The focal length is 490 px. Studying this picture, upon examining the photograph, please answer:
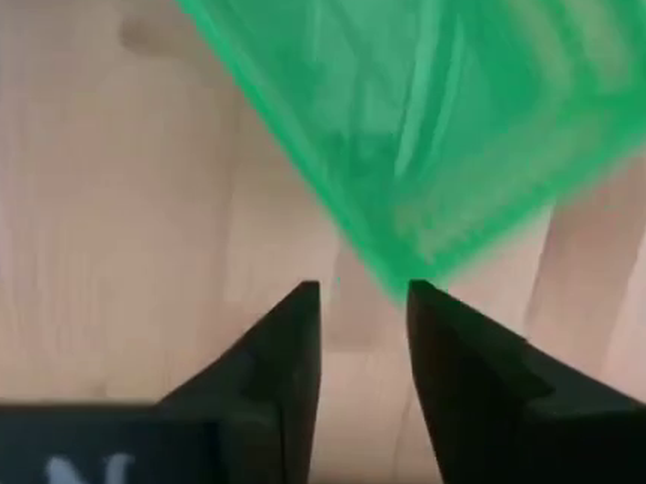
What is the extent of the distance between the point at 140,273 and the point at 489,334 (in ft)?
0.516

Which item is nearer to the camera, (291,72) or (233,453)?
(233,453)

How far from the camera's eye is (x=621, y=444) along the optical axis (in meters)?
0.043

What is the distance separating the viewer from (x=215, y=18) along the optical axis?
18.1cm

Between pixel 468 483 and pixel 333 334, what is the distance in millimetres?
144

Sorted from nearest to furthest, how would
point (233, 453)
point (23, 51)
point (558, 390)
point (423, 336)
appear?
point (233, 453) < point (558, 390) < point (423, 336) < point (23, 51)

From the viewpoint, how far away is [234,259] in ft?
0.673

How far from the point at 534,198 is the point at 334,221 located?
8.1 cm

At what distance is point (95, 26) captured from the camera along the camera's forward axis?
17.9 cm

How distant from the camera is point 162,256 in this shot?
0.201 m

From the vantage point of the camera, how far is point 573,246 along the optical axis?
221 mm

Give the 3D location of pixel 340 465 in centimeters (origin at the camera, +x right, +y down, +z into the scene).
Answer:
(0.9, 10.7, 23.4)

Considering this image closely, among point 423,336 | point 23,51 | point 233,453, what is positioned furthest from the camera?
point 23,51

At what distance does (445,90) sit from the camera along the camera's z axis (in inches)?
7.75

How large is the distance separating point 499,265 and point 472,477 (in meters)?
0.159

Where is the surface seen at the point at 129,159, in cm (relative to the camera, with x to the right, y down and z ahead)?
(-7.7, -3.3, 19.1)

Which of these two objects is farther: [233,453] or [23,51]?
[23,51]

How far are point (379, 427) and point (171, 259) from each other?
0.409ft

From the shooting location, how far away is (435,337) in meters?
0.087

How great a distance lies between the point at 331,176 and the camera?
201 millimetres

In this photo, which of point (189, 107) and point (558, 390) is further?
point (189, 107)

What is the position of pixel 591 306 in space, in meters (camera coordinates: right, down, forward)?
(0.126, 0.030, 0.229)

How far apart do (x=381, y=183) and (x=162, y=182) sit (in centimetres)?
8.9
